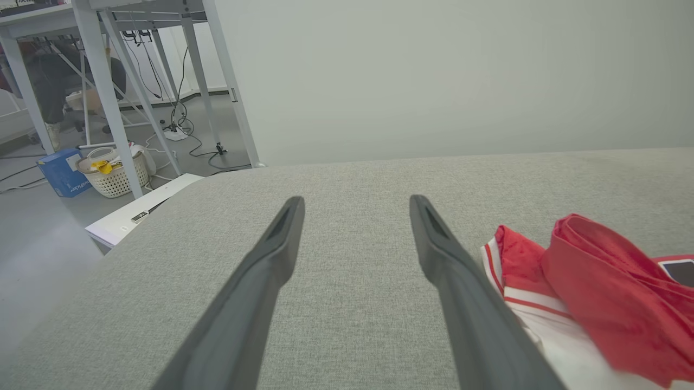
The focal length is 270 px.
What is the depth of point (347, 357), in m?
0.178
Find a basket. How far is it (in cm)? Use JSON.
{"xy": [109, 183], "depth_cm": 101.0}
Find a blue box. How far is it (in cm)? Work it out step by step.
Location: (68, 182)
Edge pixels: (56, 152), (74, 195)
Span in the image = √((74 − 56)² + (195 − 152)²) = 47 px
True span ≈ 19.4 cm
Depth = focal length × true span / span in the image = 270 × 19.4 / 47 = 111.4 cm
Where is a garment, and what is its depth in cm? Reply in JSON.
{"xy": [591, 294], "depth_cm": 14.9}
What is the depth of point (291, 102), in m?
0.612
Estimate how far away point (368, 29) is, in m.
0.513
